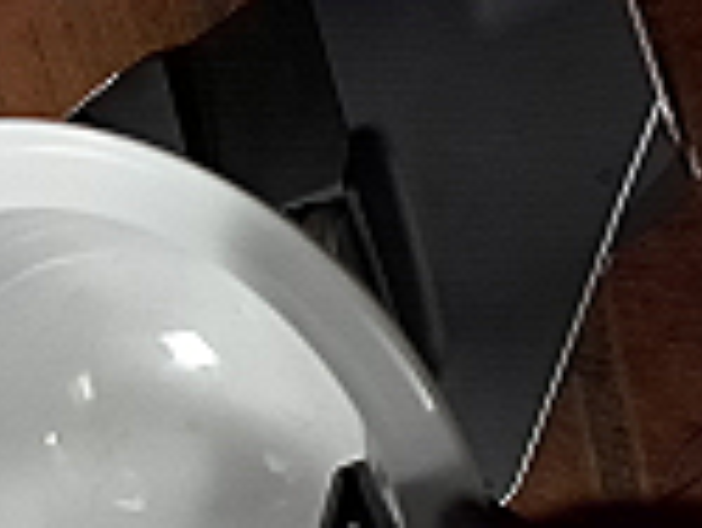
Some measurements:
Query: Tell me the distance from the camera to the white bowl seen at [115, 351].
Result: Approx. 157 millimetres.
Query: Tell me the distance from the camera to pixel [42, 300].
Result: Approx. 148 millimetres.
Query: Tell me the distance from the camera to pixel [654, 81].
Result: Approx. 349 millimetres.
